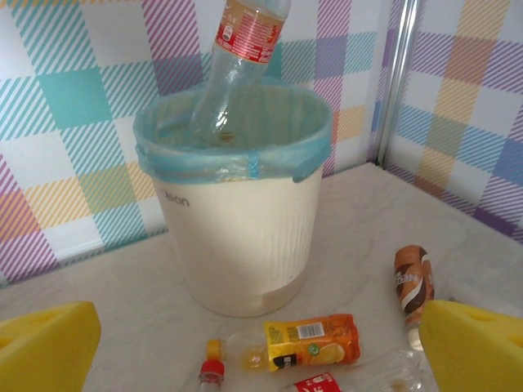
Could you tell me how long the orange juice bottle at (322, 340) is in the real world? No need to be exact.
about 20cm
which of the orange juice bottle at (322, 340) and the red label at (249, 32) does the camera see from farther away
the orange juice bottle
